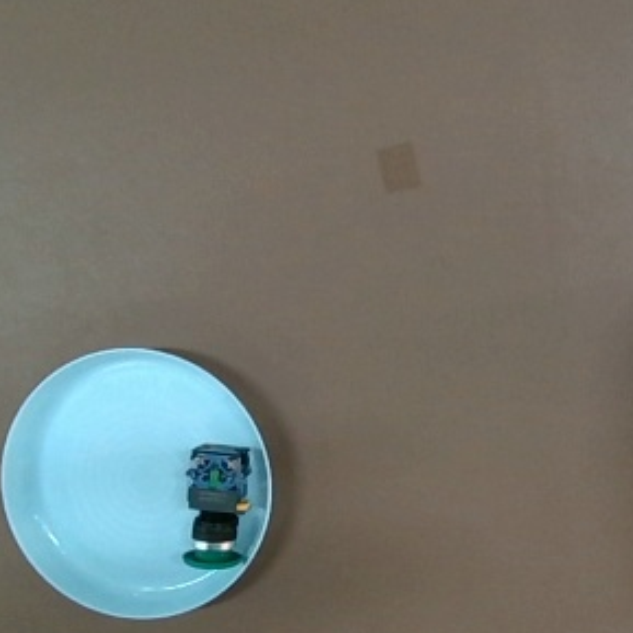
[request] How broad is the light blue plate?
[reply] 18.3 cm
[request] For this image, determine the depth of the light blue plate.
[reply] 58.3 cm
